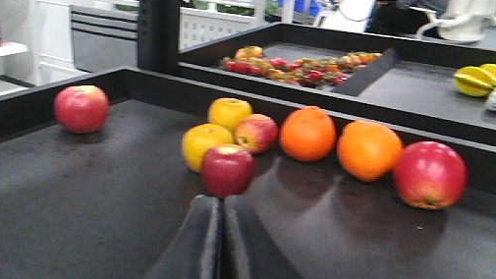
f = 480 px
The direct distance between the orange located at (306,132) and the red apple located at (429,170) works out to 8.0 inches.
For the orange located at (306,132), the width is 3.7 inches.
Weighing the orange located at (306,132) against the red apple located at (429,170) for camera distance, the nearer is the red apple.
